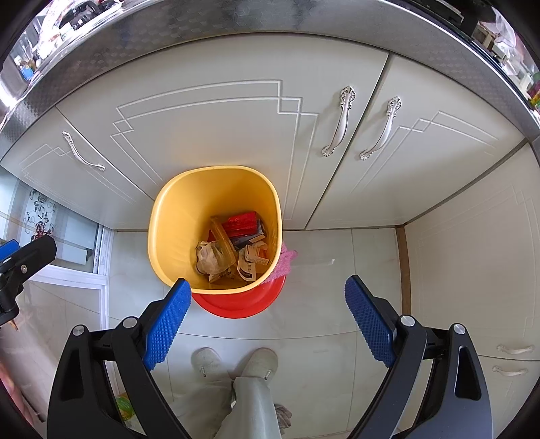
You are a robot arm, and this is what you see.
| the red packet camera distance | 49.0 cm. |
